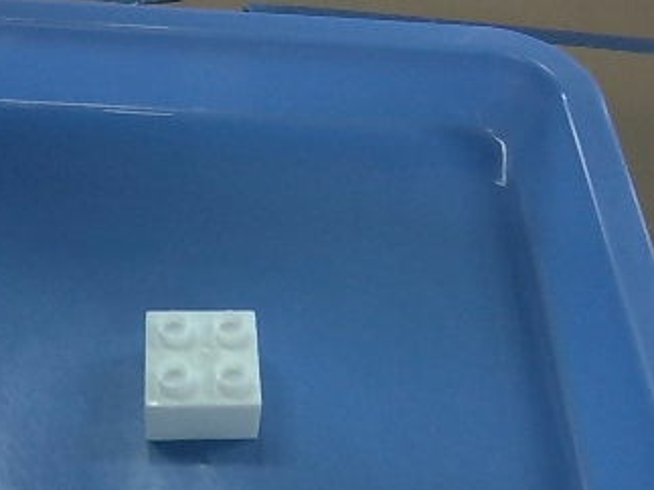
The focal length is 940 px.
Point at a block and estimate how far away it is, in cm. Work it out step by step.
Pixel: (203, 353)
Endpoints: (200, 313), (203, 438)
Span in the image = √((203 - 200)² + (438 - 313)²) = 125 px
Actual span ≈ 3.6 cm
Distance = focal length × actual span / span in the image = 940 × 3.6 / 125 = 27.1 cm
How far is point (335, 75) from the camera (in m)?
0.346
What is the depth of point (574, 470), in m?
0.270
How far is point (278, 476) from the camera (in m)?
0.265
